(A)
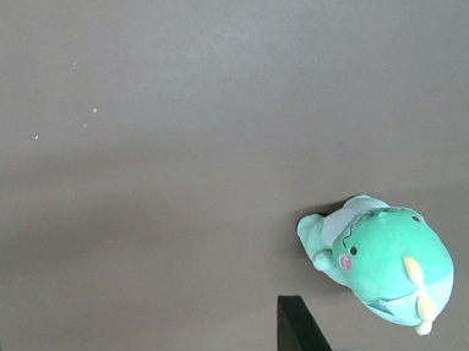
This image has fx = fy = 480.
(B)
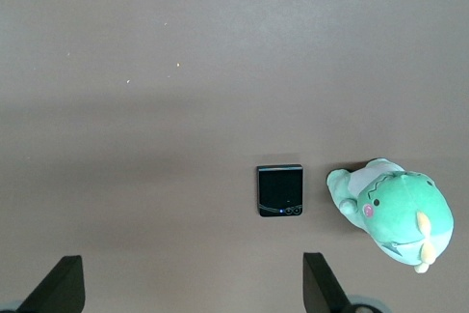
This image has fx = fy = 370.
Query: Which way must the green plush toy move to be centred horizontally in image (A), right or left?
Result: left
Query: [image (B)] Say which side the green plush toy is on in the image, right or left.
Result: right
